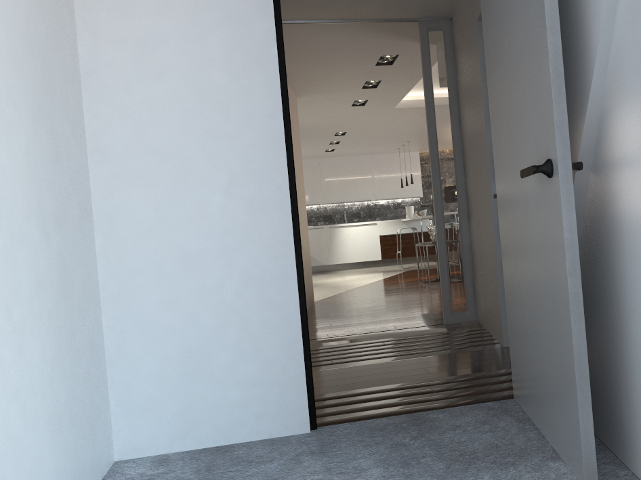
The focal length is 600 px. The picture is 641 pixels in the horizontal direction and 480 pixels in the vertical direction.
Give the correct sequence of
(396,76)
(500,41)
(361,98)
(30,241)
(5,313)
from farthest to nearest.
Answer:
1. (361,98)
2. (396,76)
3. (500,41)
4. (30,241)
5. (5,313)

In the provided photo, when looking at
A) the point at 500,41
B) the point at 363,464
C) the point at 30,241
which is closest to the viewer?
the point at 30,241

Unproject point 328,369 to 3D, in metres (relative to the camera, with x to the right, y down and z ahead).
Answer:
(0.05, 0.78, 3.65)

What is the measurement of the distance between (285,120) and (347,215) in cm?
1106

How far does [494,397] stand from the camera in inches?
106

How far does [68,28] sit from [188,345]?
1.29 meters

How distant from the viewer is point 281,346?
98.7 inches

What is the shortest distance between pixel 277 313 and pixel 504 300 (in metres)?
1.82

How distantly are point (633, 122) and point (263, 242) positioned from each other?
58.4 inches

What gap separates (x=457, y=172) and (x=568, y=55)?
9.67 feet

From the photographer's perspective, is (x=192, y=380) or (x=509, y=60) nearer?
(x=509, y=60)

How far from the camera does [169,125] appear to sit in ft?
8.10

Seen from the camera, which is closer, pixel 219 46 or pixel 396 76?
pixel 219 46

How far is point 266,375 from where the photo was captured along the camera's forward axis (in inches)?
98.5

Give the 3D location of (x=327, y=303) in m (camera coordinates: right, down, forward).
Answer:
(0.09, 0.75, 7.06)

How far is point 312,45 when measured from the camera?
531cm

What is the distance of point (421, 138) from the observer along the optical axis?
1133 cm

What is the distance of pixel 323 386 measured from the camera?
3.24 meters

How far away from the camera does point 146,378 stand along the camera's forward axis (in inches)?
97.1

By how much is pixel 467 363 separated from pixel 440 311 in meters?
2.17

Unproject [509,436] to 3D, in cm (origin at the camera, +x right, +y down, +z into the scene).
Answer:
(71, 74, 219)

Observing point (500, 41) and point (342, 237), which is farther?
point (342, 237)

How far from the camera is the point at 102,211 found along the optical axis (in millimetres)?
2451
